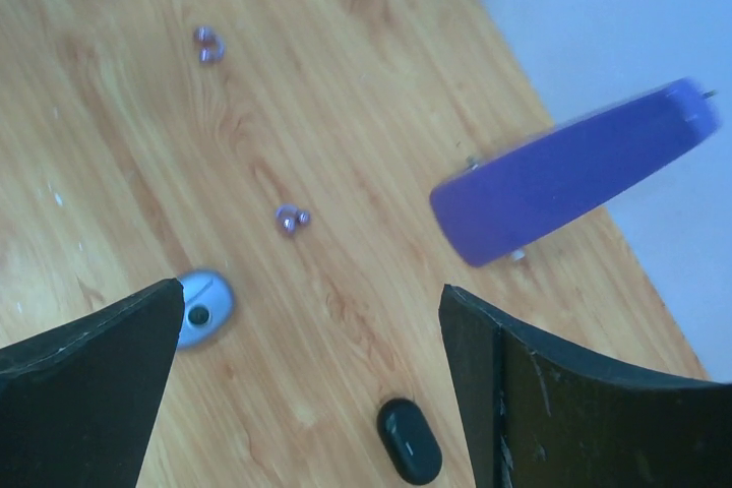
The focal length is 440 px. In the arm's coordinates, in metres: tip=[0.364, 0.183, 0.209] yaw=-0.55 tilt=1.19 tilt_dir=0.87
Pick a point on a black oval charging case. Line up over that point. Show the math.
Black oval charging case: pixel (408, 436)
Going straight down, the gripper lands at: (227, 336)
Error right in the image: about 0.136 m
Error up in the image: about -0.074 m
Image right, in the arm's axes = (cos(yaw), sin(yaw)) = (cos(-0.55), sin(-0.55)) = (0.853, -0.523)
Image up, in the arm's axes = (-sin(yaw), cos(yaw)) = (0.523, 0.853)
Move = error right * image right + error up * image up = 0.136 * (0.853, -0.523) + (-0.074) * (0.523, 0.853) = (0.077, -0.134) m
New position = tip + move = (0.364, 0.183) + (0.077, -0.134) = (0.441, 0.049) m
Length of the move = sqrt(0.077^2 + (-0.134)^2) = 0.155 m
Lined up before the move (within 0.02 m)? 0.155 >= 0.02, so no
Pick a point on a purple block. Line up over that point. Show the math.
Purple block: pixel (503, 203)
Going straight down, the gripper lands at: (227, 336)
Error right in the image: about 0.201 m
Error up in the image: about 0.103 m
Image right, in the arm's axes = (cos(yaw), sin(yaw)) = (cos(-0.55), sin(-0.55)) = (0.853, -0.523)
Image up, in the arm's axes = (-sin(yaw), cos(yaw)) = (0.523, 0.853)
Move = error right * image right + error up * image up = 0.201 * (0.853, -0.523) + 0.103 * (0.523, 0.853) = (0.225, -0.017) m
New position = tip + move = (0.364, 0.183) + (0.225, -0.017) = (0.589, 0.166) m
Length of the move = sqrt(0.225^2 + (-0.017)^2) = 0.226 m
Lined up before the move (within 0.02 m)? 0.226 >= 0.02, so no
